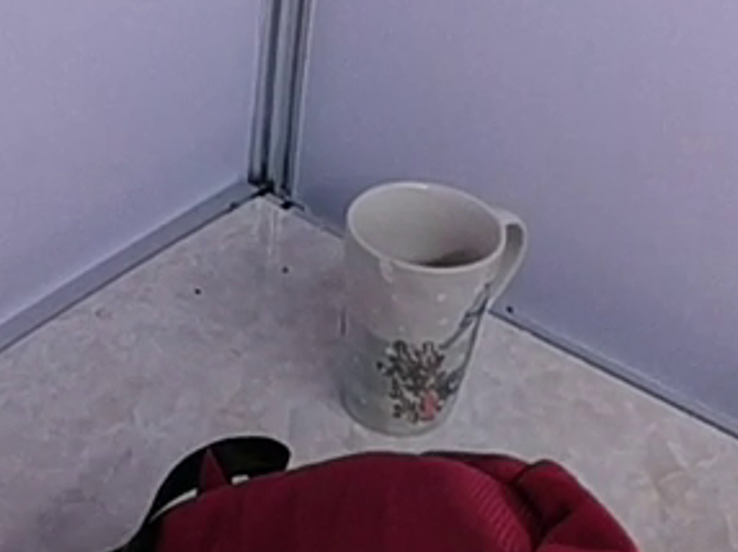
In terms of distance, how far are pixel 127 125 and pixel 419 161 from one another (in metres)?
0.24

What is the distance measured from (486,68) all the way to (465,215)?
186 mm

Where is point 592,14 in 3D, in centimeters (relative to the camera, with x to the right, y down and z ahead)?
(15.5, -18.8, 61.9)

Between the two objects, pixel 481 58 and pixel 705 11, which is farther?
pixel 481 58

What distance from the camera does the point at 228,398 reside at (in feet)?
1.95

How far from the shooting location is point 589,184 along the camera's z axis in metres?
0.68

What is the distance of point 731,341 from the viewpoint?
663 mm

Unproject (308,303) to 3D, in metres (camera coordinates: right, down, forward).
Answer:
(-0.046, 0.020, 0.686)

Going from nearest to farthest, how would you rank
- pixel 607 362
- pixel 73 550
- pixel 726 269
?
pixel 73 550, pixel 726 269, pixel 607 362

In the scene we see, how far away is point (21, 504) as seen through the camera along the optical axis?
0.50 metres

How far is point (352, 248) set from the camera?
0.51 meters

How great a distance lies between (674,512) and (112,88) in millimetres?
493

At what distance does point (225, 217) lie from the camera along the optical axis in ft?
2.51

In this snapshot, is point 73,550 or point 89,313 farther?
point 89,313

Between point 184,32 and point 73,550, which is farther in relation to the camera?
point 184,32

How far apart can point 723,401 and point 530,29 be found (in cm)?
33.0

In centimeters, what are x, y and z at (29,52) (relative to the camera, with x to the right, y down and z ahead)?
(-22.7, -14.8, 56.9)

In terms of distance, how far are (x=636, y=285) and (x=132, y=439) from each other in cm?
39.5

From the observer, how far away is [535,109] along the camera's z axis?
2.234 ft

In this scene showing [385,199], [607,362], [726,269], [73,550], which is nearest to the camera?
[73,550]

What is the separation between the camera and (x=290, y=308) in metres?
0.68

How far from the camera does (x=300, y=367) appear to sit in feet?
2.05

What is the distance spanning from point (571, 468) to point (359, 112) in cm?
36.5
